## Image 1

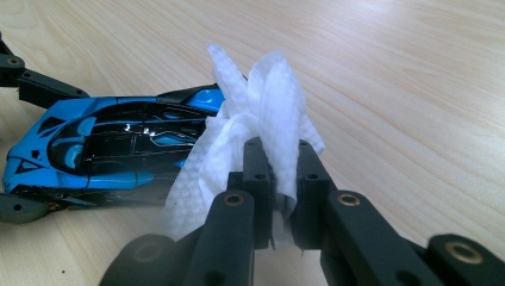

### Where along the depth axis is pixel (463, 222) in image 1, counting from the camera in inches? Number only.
5.0

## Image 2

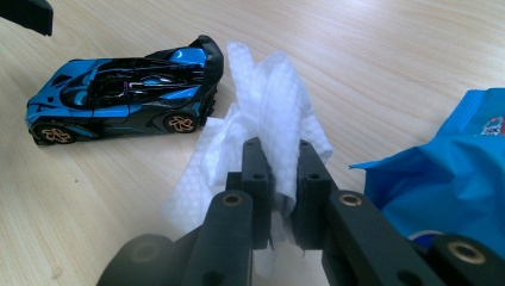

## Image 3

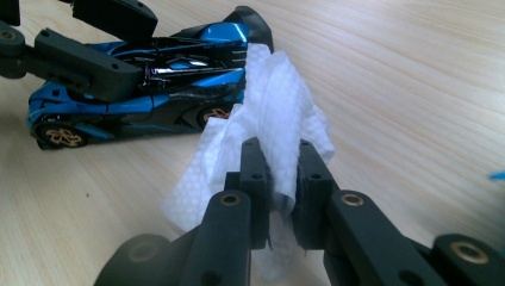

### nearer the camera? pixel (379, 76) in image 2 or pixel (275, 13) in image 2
pixel (379, 76) in image 2

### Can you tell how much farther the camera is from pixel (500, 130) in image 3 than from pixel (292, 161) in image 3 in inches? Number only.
2.2

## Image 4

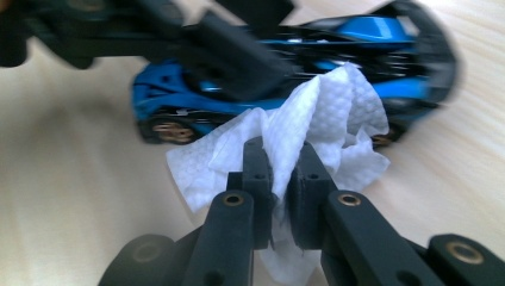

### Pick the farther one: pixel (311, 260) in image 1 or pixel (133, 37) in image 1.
pixel (133, 37) in image 1

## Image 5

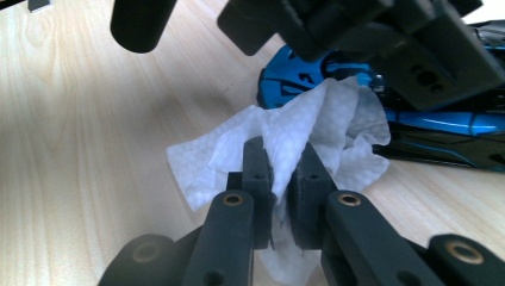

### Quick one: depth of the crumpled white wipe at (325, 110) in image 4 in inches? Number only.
3.3

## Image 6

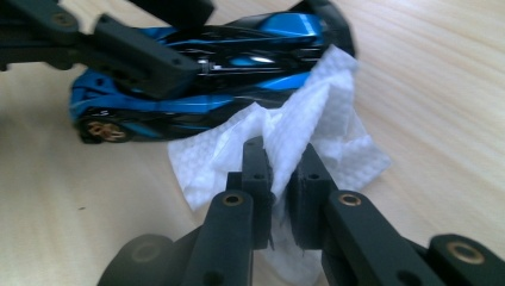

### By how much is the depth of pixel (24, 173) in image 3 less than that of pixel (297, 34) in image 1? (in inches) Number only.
2.8

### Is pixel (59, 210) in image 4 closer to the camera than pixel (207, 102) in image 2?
yes

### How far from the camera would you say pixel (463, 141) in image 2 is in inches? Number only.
3.4

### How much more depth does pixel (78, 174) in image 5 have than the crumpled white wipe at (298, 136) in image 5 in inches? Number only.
2.6

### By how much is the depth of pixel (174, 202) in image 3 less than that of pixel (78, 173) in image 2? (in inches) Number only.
2.8

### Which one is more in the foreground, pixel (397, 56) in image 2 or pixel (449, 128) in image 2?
pixel (449, 128) in image 2

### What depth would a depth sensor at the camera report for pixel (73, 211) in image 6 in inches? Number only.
4.7

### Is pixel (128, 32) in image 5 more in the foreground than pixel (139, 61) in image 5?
yes

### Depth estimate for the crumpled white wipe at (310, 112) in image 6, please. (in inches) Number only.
2.9

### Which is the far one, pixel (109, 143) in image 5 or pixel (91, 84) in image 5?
pixel (91, 84) in image 5

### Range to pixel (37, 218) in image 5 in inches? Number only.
5.0

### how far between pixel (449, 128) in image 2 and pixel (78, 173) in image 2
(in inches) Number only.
9.2

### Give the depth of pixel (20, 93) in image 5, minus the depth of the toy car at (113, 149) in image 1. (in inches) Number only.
2.3

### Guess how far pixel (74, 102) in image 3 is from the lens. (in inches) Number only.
5.5

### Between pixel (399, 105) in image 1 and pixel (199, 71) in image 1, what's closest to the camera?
pixel (399, 105) in image 1

